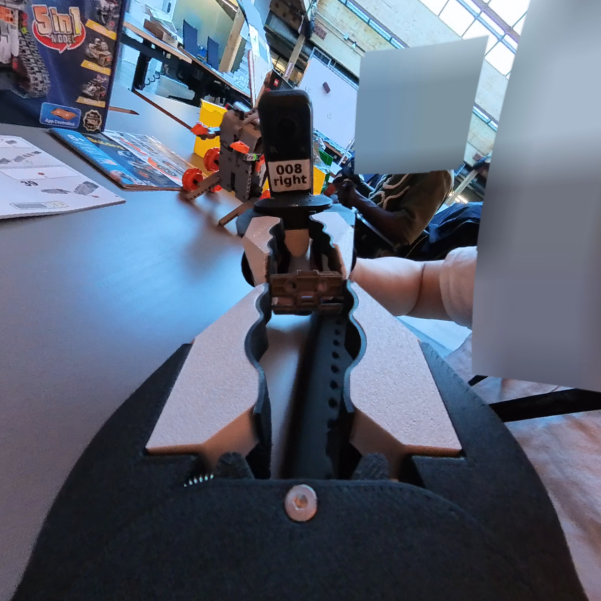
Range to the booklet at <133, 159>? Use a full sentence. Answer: The booklet at <133, 159> has a depth from the camera of 443 millimetres.
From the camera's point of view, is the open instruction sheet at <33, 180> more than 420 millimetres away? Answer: no
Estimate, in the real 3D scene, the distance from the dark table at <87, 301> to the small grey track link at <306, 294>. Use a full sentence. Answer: distance from the dark table at <87, 301> to the small grey track link at <306, 294> is roughly 176 millimetres
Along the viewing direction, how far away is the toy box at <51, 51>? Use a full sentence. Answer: The z-distance from the camera to the toy box at <51, 51> is 336 millimetres.
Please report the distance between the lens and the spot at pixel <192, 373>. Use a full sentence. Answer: The distance from the camera to the spot at pixel <192, 373> comes out to 82 millimetres.
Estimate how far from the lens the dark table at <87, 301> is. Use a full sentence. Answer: In camera coordinates, the dark table at <87, 301> has a depth of 212 millimetres.
